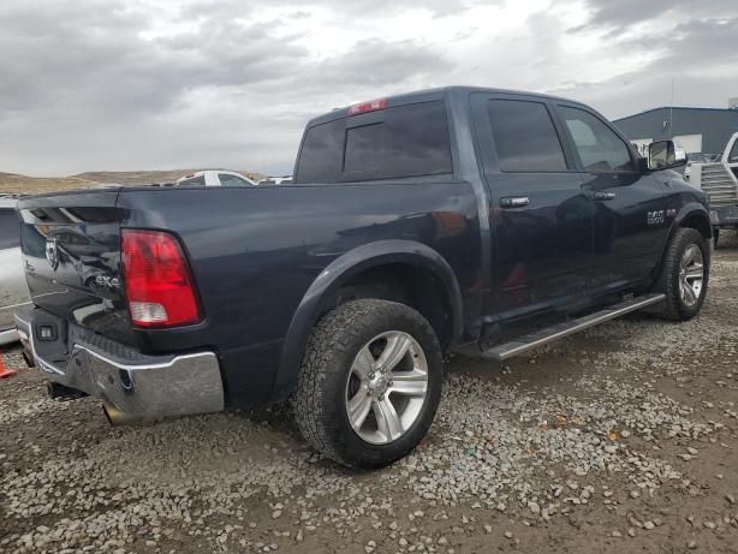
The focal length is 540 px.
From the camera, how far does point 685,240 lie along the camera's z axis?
4.54 metres

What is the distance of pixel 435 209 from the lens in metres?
2.75

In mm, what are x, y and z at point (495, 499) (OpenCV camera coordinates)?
(554, 971, 2336)

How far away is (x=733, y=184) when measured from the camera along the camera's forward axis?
348 inches

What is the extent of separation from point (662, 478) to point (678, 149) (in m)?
2.86

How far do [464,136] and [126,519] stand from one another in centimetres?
255

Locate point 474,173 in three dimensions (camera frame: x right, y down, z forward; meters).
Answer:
(0.59, -0.58, 2.98)

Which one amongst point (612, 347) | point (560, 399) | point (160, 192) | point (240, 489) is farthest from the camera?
point (612, 347)

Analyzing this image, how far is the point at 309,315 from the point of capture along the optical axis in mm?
2299

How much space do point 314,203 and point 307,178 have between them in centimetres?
179

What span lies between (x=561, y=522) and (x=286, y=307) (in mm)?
1423

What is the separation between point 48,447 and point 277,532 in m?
1.66

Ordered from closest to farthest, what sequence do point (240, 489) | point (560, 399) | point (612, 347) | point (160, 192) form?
point (160, 192), point (240, 489), point (560, 399), point (612, 347)

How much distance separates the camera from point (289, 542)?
7.03ft

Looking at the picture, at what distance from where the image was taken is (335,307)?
2590 mm

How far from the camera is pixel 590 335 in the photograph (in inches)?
180

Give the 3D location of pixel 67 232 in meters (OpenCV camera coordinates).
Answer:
(-1.31, -0.19, 2.34)

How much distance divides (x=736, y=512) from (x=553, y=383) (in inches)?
56.3

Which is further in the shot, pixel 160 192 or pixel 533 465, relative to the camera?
pixel 533 465

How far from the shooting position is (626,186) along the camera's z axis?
13.1ft

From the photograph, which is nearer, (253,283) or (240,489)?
(253,283)

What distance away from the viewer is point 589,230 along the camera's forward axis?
357cm
